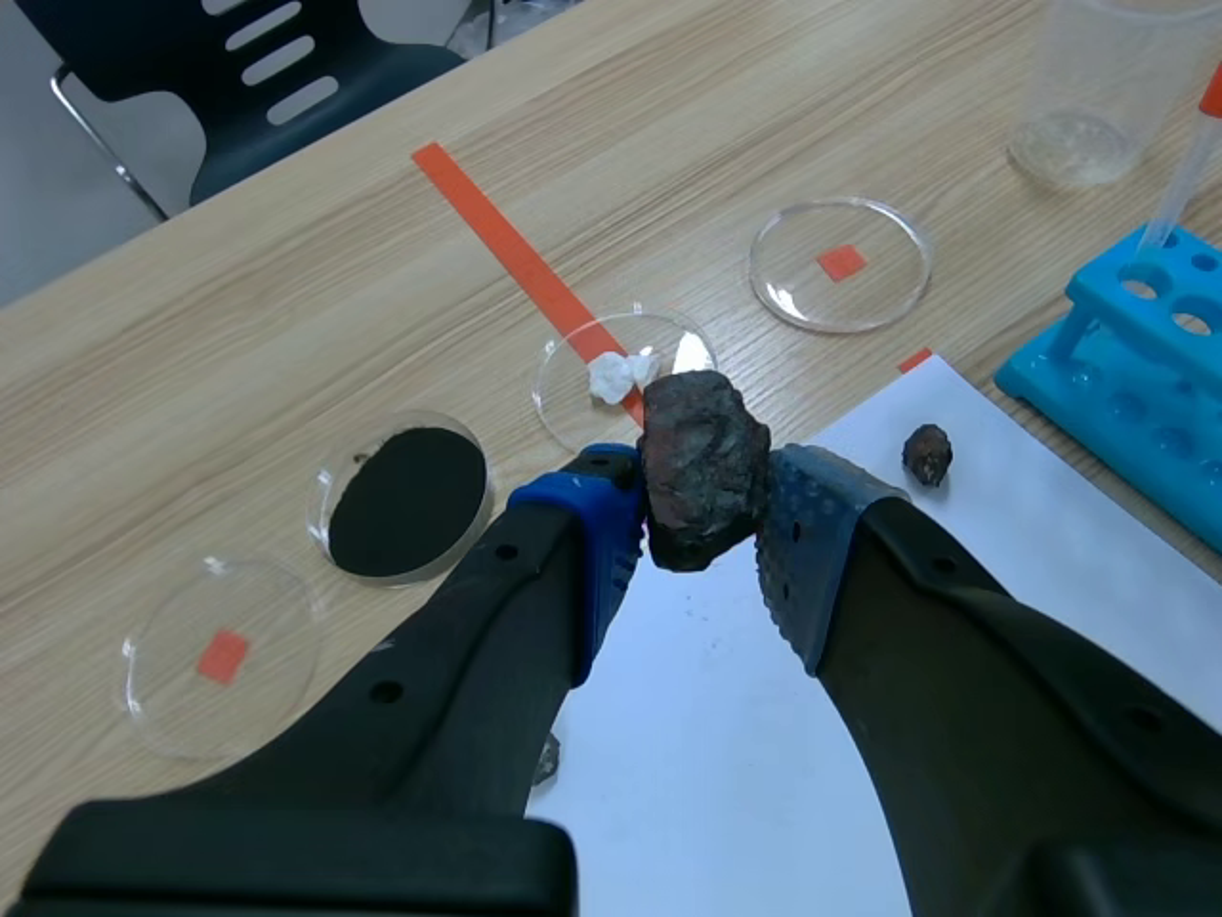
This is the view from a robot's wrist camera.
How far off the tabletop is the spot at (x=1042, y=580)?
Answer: 0.0 cm
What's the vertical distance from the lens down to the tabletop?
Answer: 29.4 cm
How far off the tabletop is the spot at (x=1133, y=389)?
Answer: 2.1 cm
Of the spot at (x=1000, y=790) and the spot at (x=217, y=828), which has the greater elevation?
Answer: the spot at (x=217, y=828)
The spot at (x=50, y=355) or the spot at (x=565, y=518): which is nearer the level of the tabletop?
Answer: the spot at (x=50, y=355)
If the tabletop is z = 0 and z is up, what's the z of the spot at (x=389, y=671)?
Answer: 21.7 cm
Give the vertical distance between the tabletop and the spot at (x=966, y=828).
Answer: 19.1 cm
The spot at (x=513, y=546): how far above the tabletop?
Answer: 19.8 cm
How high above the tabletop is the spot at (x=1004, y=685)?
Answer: 20.5 cm
